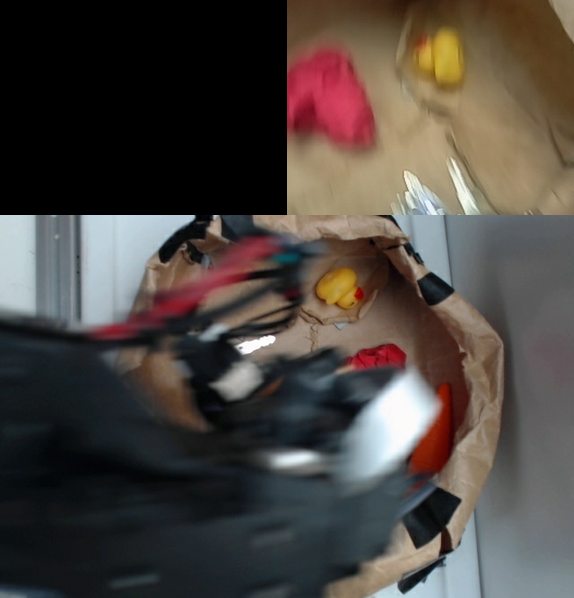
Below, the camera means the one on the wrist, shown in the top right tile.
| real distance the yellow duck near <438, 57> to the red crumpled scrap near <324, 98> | 7.4 centimetres |
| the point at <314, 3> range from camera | 21.8 centimetres |
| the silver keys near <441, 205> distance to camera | 21.3 centimetres |
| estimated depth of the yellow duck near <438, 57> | 21.6 centimetres |
